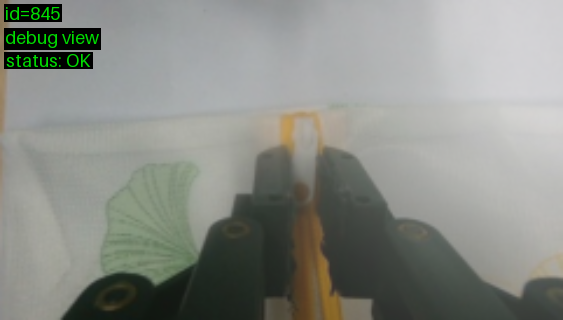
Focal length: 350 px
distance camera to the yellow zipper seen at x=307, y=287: 3.6 inches
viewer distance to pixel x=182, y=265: 4.2 inches
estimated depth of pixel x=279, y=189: 3.1 inches
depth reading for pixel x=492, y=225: 4.7 inches
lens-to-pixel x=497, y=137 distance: 5.0 inches
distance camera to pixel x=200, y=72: 4.7 inches
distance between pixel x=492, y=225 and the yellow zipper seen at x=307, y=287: 2.8 inches
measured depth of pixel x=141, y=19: 4.8 inches
